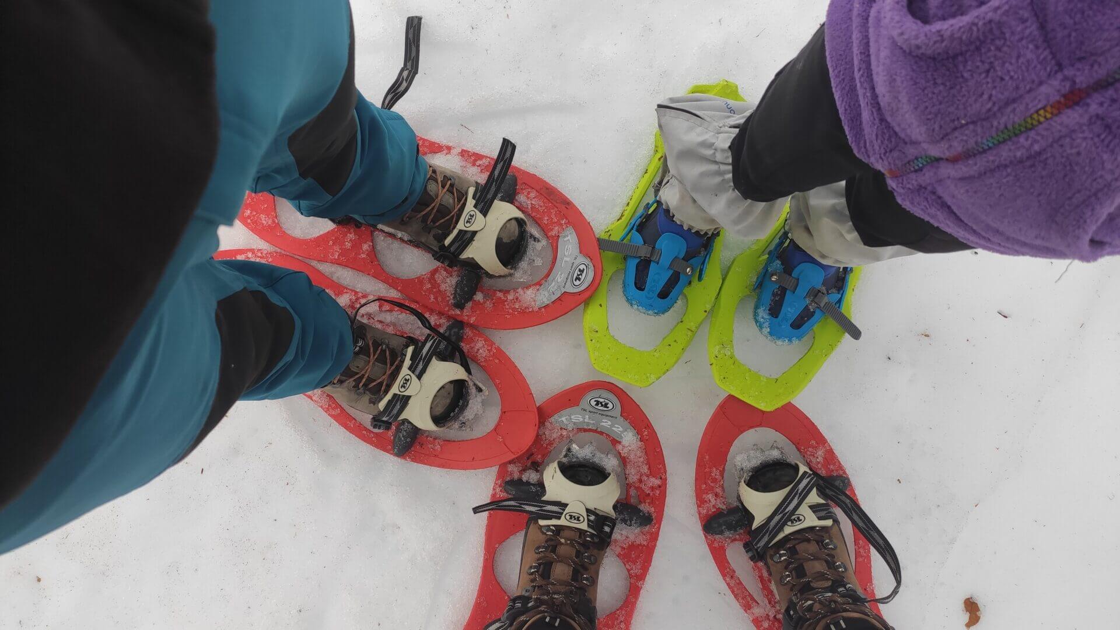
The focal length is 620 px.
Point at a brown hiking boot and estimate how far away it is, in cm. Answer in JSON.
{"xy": [560, 547], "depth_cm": 85.0}
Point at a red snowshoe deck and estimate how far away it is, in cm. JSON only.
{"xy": [441, 279], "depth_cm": 91.7}
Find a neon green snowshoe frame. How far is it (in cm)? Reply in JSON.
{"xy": [693, 293], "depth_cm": 88.4}
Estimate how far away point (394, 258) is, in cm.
94.5
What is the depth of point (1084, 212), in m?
0.400
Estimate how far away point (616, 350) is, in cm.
88.0
